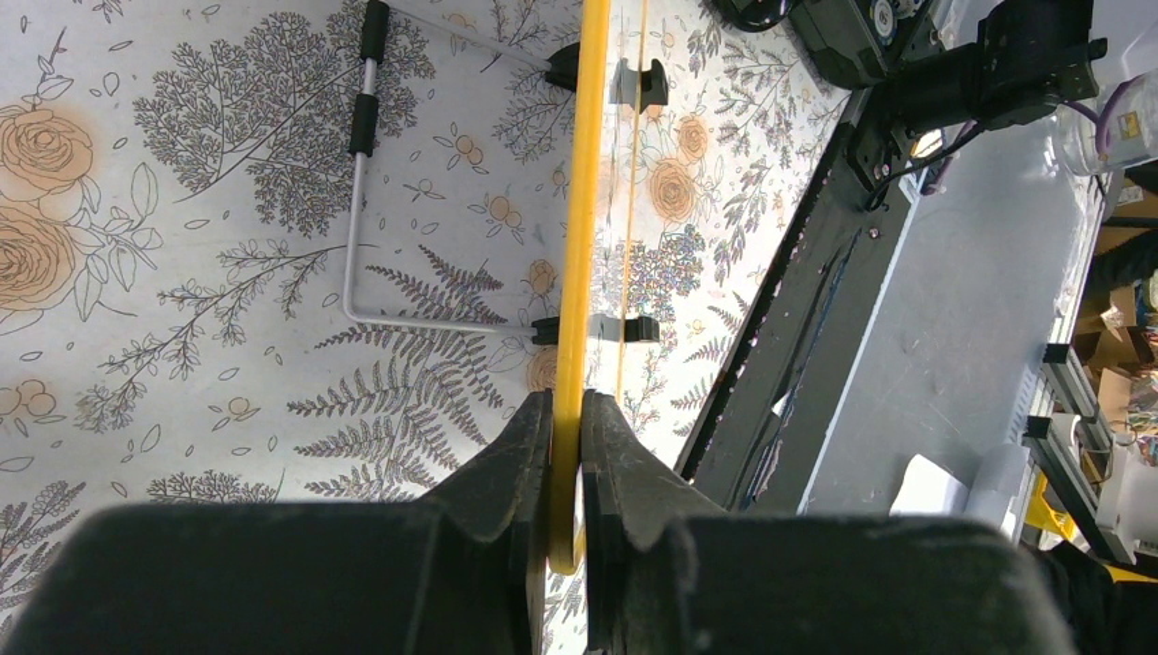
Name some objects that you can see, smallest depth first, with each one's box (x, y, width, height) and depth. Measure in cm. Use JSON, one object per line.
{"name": "white paper sheet", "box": [890, 454, 80, 62], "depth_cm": 58.7}
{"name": "cardboard box", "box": [1102, 287, 36, 41], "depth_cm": 265.4}
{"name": "cardboard box", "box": [1087, 328, 52, 43], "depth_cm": 270.2}
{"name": "cardboard box", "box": [1097, 367, 35, 64], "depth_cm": 271.1}

